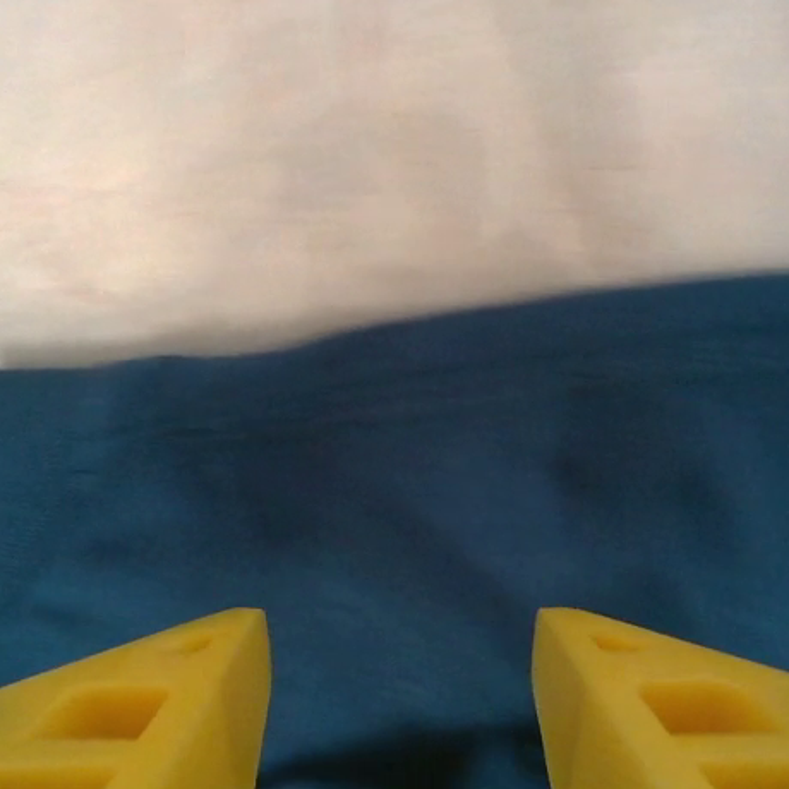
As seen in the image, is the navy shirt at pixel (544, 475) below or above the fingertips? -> above
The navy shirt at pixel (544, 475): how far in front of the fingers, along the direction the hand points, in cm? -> 2.1
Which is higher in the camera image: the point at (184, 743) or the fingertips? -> the fingertips
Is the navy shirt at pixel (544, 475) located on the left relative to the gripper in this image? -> nope
